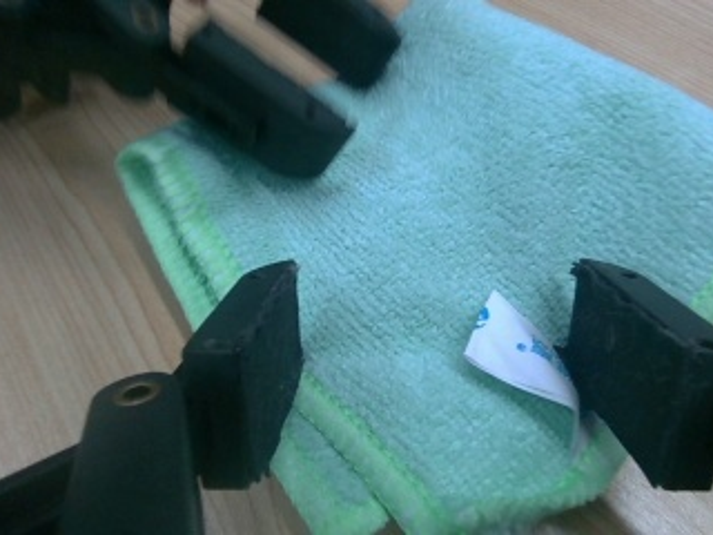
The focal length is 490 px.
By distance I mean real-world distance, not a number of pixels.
Prompt: Measure point 83,286 to point 217,513, straight line. Answer in a sentence.
Response: Point 217,513 lies at a distance from point 83,286 of about 7.8 centimetres.

Prompt: please estimate depth for point 16,279
Answer in a sentence.
Response: Point 16,279 has a depth from the camera of 14.9 centimetres.

Prompt: Depth estimate for point 194,103, please. Answer in a sentence.
Response: Point 194,103 sits 11.4 centimetres from the camera.

Prompt: Distance of point 16,279 relative to point 194,103? Answer in a sentence.
Response: The straight-line distance between point 194,103 and point 16,279 is 8.2 centimetres.

